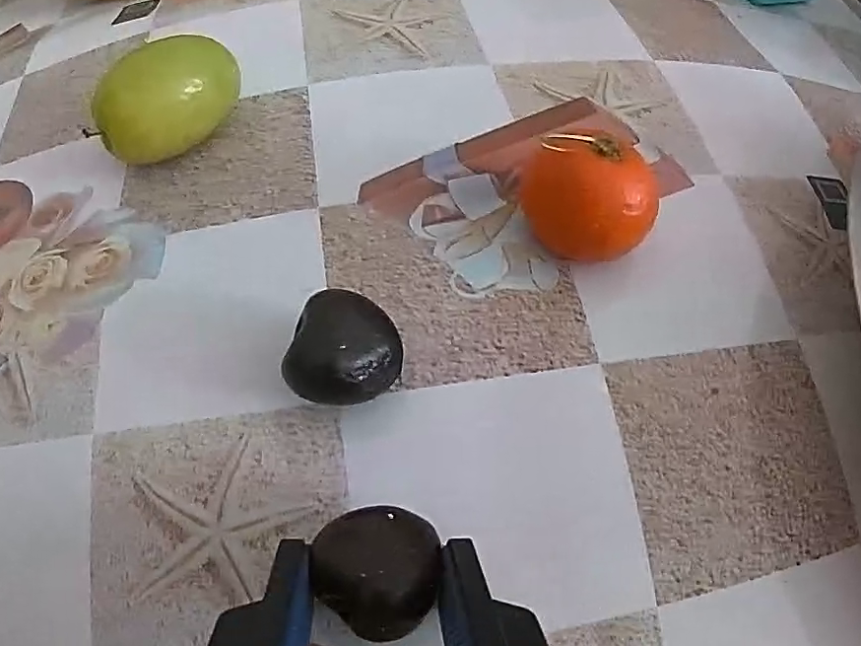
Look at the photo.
camera range to the green fruit at pixel (165, 98) (centimeters) = 16
closer to camera (the plum vs the orange) = plum
measured depth of the dark fruit at pixel (343, 349) (centimeters) = 13
